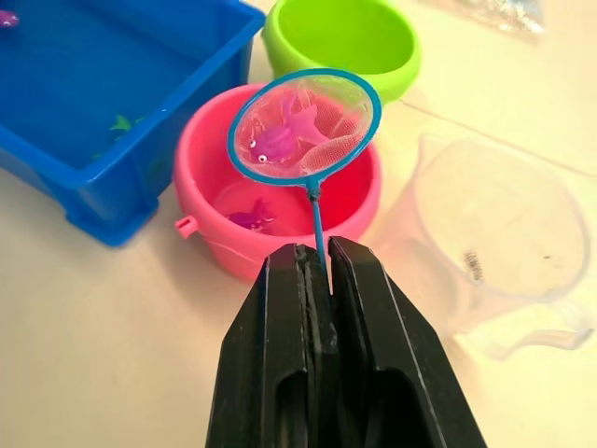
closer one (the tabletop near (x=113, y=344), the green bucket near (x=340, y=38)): the tabletop
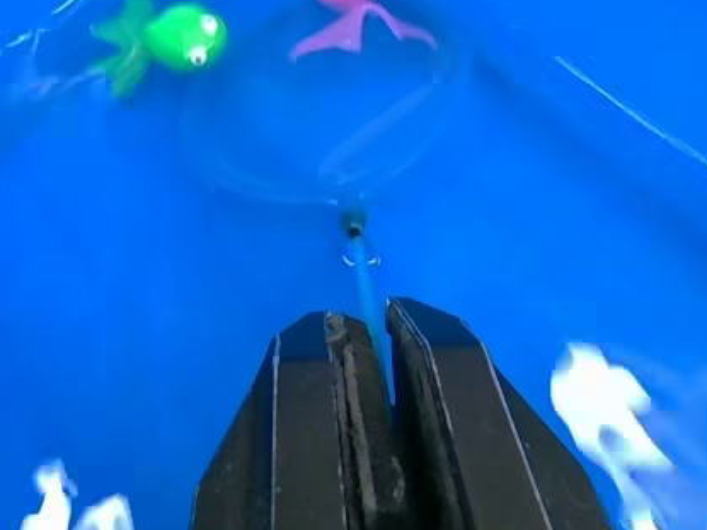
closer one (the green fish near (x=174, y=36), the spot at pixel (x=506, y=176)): the spot at pixel (x=506, y=176)
